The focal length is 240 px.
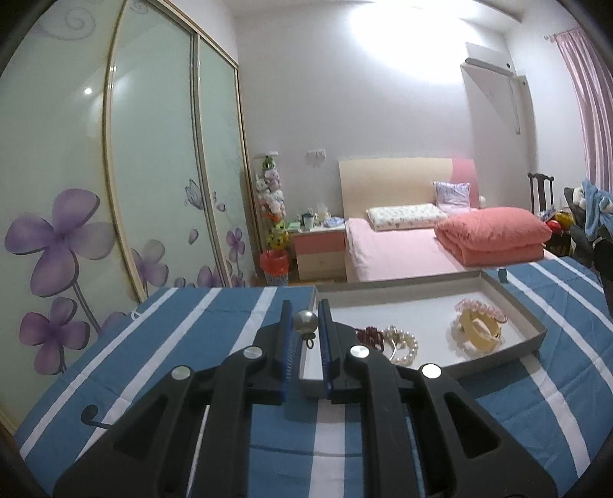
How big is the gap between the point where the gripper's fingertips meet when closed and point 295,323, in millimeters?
18

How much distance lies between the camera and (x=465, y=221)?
43.55 inches

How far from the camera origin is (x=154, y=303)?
451 mm

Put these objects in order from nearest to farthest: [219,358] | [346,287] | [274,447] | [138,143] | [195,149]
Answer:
[274,447] → [219,358] → [346,287] → [138,143] → [195,149]

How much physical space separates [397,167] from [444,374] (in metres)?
2.263

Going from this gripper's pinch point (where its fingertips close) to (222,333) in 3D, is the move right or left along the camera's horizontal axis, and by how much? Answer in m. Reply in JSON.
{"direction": "left", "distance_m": 0.135}

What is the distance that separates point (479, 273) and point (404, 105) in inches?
86.09

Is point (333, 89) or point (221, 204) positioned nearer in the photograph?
point (221, 204)

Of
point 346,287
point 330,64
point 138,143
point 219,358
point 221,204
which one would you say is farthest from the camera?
point 330,64

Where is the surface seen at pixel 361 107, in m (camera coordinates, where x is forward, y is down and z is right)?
(1.918, -1.365, 0.526)

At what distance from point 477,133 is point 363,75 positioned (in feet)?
4.479

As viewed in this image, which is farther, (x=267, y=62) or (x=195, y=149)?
(x=267, y=62)

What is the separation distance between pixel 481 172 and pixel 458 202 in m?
0.593

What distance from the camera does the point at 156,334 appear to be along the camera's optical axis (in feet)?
1.124

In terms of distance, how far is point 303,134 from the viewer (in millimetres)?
2065

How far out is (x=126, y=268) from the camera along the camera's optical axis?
0.721m

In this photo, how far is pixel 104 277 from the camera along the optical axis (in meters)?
0.608

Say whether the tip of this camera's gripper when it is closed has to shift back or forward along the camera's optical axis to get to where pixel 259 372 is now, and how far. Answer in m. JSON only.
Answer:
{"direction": "back", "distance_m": 0.057}

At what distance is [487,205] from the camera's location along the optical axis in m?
2.023

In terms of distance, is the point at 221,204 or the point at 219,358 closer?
the point at 219,358

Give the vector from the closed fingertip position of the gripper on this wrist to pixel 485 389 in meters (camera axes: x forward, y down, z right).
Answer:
(0.037, 0.119, 0.197)

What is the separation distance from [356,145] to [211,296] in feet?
6.663

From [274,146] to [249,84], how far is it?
0.759 m

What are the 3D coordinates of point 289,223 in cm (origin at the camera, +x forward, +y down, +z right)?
(231.8, -25.8, -16.4)

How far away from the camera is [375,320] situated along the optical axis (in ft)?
1.100

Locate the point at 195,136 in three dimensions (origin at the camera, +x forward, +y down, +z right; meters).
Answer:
(1.302, -0.742, -0.725)

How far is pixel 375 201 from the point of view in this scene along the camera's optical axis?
2122mm
